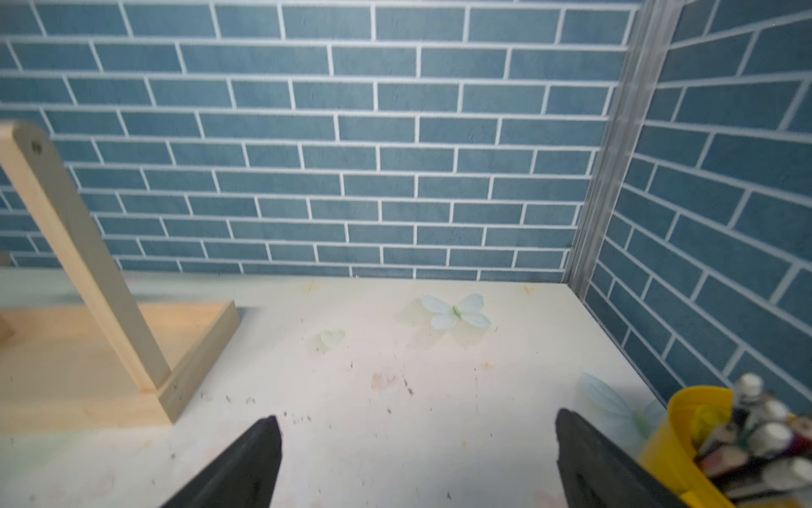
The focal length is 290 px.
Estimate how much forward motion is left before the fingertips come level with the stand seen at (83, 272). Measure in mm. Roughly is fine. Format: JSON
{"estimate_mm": 129}
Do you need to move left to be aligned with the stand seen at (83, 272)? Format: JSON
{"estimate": true}
